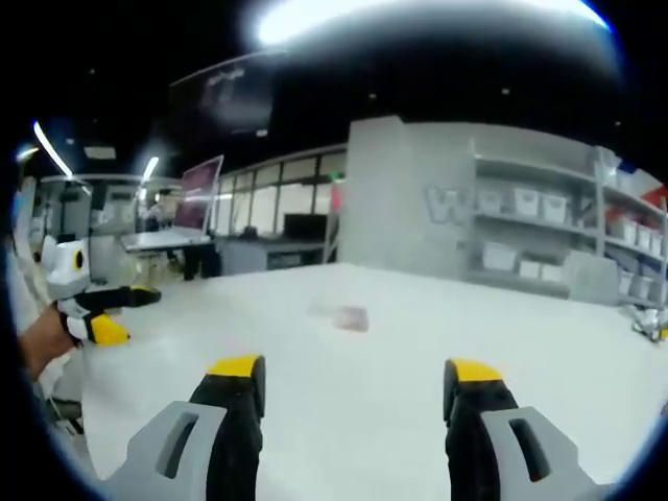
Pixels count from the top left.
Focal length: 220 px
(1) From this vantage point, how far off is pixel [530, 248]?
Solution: About 2.032 m.
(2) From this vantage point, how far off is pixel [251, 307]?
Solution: About 0.449 m.
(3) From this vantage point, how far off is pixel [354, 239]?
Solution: About 3.076 m.
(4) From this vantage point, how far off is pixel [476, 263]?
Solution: About 2.175 m.
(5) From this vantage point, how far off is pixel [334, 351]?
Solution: About 0.319 m.
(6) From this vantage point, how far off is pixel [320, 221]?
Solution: About 3.050 m.
